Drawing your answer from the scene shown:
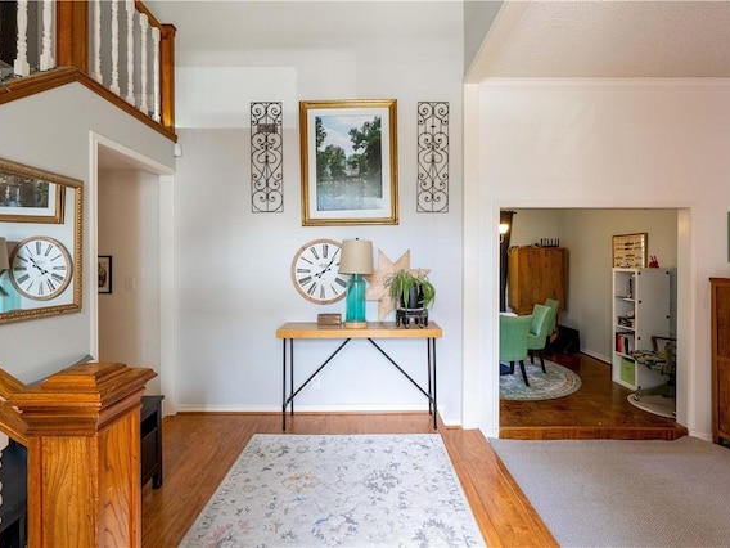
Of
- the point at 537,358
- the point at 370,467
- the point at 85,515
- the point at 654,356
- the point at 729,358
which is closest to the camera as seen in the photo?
the point at 85,515

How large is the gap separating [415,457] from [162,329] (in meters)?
2.51

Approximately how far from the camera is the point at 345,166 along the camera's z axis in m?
3.49

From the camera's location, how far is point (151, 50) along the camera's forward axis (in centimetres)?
333

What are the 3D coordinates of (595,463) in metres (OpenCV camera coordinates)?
(1.93, 1.58, 3.15)

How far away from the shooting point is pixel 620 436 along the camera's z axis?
3.59 m

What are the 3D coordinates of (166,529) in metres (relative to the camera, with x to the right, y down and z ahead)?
(-1.02, 1.31, 1.94)

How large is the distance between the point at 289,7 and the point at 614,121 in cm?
315

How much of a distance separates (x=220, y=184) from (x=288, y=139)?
76 centimetres

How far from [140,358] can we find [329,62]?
3.25 metres

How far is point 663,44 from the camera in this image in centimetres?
291

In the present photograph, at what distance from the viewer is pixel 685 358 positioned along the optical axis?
11.7ft

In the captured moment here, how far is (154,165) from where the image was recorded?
3.14m

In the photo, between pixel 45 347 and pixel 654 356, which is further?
pixel 654 356

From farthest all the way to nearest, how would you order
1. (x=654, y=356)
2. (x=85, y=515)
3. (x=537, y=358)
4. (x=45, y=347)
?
(x=537, y=358)
(x=654, y=356)
(x=45, y=347)
(x=85, y=515)

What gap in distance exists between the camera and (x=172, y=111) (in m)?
3.46

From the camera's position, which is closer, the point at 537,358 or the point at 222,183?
the point at 222,183

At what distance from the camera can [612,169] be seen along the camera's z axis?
11.3ft

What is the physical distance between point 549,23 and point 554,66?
634 millimetres

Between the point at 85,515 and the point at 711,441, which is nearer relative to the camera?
the point at 85,515

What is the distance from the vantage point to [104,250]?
354cm

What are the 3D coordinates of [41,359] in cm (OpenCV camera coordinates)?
(-171, 45, 201)

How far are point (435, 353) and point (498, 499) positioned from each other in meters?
1.28
